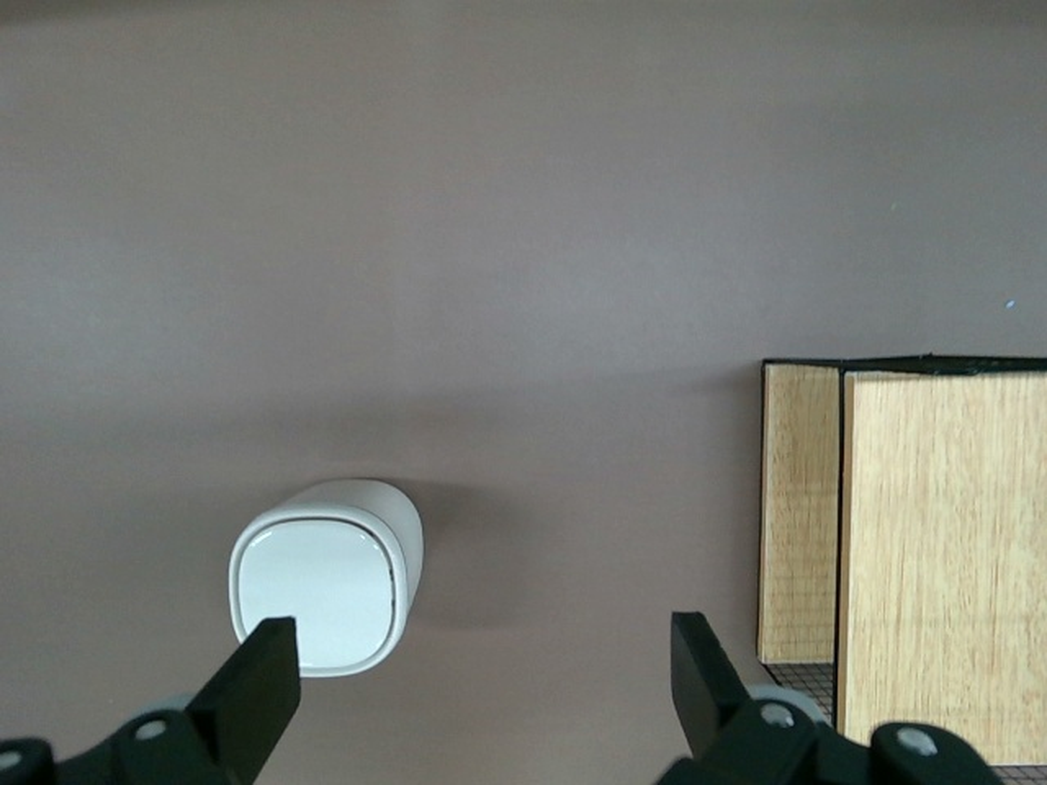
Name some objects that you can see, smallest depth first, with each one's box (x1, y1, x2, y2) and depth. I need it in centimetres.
- wooden box: [757, 355, 1047, 764], 43.3 cm
- white plastic container: [229, 479, 424, 677], 46.0 cm

